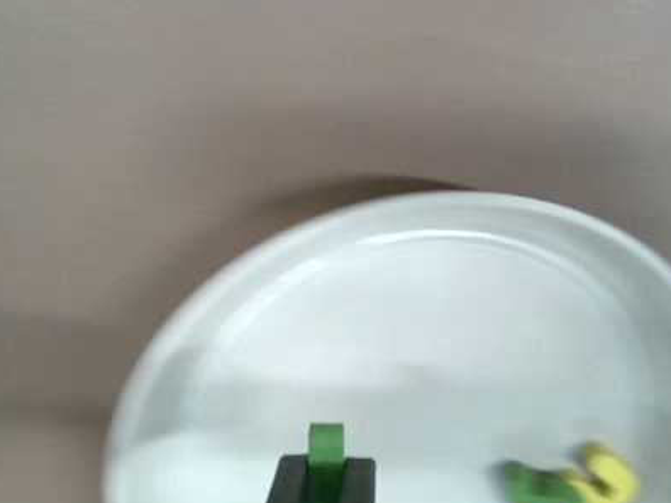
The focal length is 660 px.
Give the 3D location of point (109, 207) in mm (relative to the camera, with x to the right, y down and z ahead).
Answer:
(-65, -13, 194)

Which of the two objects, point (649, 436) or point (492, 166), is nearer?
point (492, 166)

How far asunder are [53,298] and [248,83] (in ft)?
0.288

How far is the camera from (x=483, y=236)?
0.634 feet

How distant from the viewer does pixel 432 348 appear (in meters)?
0.211

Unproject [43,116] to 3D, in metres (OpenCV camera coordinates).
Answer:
(-0.080, -0.037, 0.185)

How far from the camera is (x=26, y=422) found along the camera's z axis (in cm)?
21.5

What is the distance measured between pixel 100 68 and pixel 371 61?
0.243ft

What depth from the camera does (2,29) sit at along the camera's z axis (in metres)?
0.177

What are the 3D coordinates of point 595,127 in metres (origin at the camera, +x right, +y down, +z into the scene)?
(0.080, -0.038, 0.196)

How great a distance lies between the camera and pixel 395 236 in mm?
190

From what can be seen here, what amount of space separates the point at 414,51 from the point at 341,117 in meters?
0.028

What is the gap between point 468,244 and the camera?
19.5 centimetres

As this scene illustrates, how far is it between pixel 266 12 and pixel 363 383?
0.116 metres

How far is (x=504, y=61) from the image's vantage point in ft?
0.616

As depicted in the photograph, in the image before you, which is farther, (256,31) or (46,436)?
(46,436)

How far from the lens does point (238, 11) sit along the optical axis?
0.179m

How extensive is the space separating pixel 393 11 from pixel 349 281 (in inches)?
3.09

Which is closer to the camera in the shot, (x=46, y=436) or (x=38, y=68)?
(x=38, y=68)

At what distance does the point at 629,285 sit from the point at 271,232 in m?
0.111

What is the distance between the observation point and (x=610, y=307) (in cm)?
20.5
